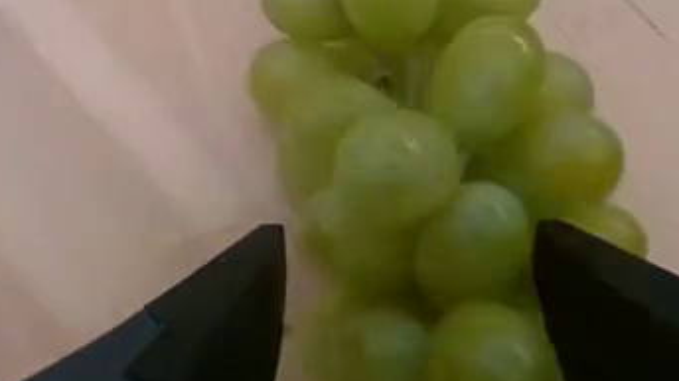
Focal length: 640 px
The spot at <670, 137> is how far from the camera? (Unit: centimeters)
14.4 cm.

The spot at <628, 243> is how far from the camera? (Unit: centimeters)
9.9 cm.

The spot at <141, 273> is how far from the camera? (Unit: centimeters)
13.4 cm.

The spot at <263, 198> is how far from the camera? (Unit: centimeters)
13.7 cm.

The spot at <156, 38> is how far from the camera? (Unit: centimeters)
14.1 cm.

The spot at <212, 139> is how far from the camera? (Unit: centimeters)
13.9 cm.

